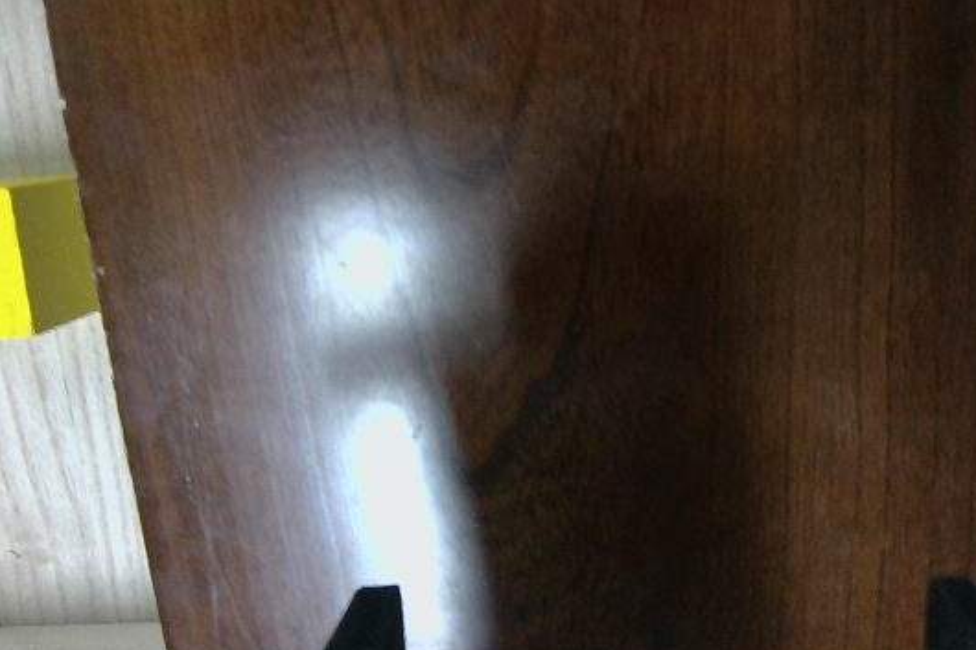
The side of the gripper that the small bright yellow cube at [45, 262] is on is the left.
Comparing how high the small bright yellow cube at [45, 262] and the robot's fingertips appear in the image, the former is higher.
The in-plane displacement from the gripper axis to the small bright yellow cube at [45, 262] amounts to 0.195 metres to the left and 0.054 metres up.
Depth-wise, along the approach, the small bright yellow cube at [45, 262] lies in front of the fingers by 0.128 metres.
